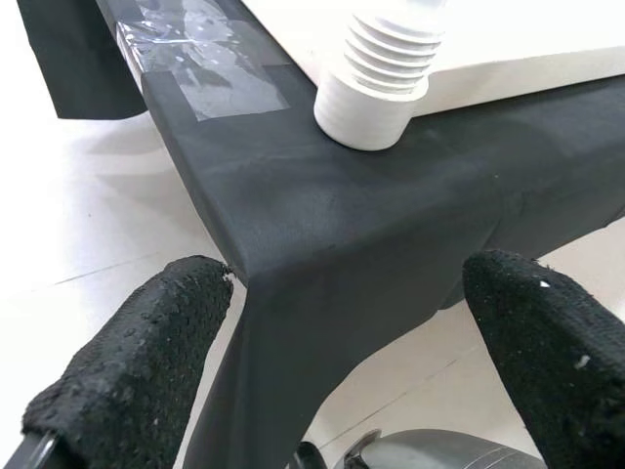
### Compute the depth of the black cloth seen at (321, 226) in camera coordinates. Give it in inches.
~6.8in.

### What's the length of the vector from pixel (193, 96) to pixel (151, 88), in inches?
~0.9in.

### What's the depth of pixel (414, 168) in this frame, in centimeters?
~20.8cm.

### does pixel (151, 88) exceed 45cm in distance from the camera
No.

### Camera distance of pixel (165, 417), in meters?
~0.067m.

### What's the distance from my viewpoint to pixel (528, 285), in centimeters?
~7.8cm.

